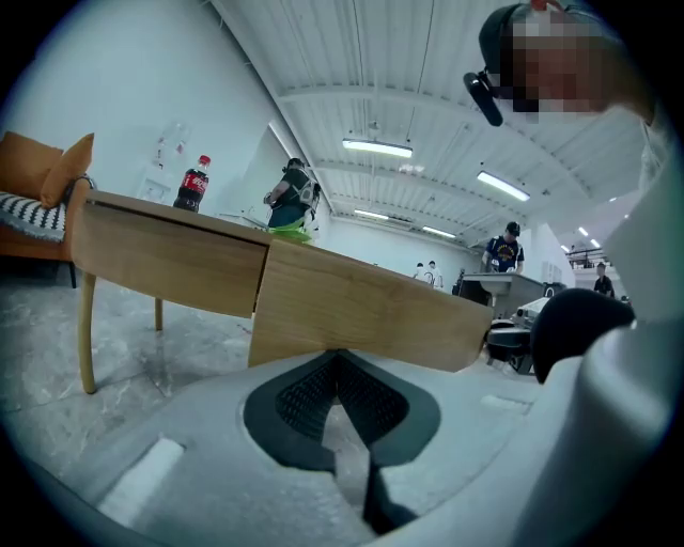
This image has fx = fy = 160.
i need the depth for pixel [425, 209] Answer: 4543 mm
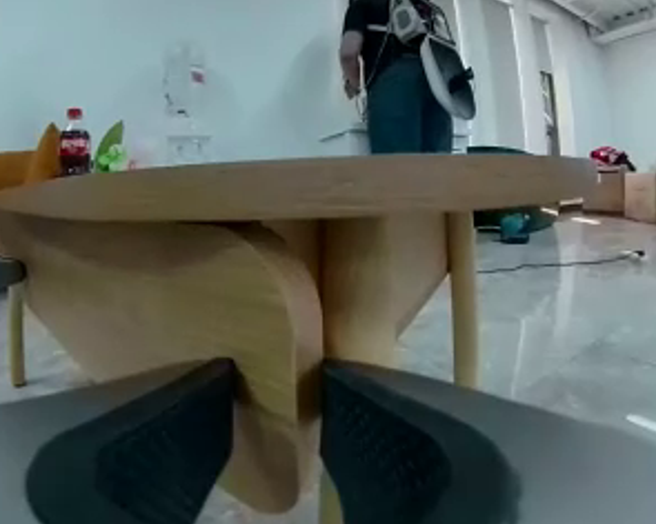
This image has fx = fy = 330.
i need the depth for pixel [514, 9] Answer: 3272 mm
